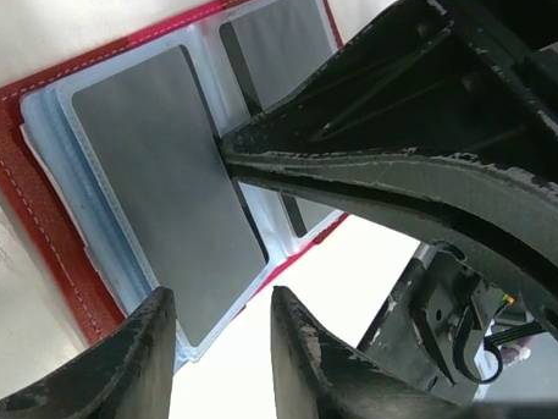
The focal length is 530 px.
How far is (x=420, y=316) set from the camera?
290 millimetres

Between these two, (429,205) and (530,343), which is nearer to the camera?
(429,205)

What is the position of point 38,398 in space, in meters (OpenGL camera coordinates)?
(-0.034, -0.026, -0.070)

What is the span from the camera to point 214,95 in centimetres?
18.0

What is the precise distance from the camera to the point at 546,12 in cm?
14.3

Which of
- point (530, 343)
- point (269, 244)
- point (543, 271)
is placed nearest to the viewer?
point (543, 271)

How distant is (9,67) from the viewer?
5.44 inches

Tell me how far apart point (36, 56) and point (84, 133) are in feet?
0.089

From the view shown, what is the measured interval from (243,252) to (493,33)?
10.3 centimetres

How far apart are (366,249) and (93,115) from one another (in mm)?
159

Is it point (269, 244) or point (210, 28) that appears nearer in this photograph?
point (210, 28)

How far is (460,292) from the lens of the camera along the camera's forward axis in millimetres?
320

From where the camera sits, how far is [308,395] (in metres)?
0.077

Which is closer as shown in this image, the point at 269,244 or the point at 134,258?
the point at 134,258

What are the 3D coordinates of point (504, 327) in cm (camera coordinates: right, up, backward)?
(15.2, -8.1, -36.9)

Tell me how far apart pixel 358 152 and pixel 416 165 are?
1.9 cm

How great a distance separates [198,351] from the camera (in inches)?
6.73

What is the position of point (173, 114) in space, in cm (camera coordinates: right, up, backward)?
(-3.4, 3.0, -16.7)

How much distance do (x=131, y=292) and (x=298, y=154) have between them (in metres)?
0.066

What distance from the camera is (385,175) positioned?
0.147 m

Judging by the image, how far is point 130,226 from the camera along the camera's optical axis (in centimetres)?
15.2

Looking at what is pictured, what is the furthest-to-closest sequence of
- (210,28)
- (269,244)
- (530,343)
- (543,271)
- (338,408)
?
(530,343), (269,244), (210,28), (543,271), (338,408)

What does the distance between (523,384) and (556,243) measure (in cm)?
33.9
